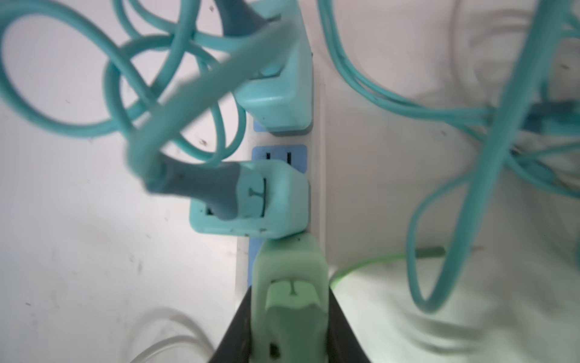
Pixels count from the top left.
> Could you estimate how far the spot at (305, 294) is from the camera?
6 centimeters
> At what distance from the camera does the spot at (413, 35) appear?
12 centimeters
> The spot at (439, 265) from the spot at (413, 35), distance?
13 centimeters
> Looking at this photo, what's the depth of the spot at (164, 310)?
15 centimeters
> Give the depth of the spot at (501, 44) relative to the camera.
11 centimeters
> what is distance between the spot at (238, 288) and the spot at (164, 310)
6 centimeters
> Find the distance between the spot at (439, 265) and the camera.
11 centimeters
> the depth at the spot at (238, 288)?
14 centimeters
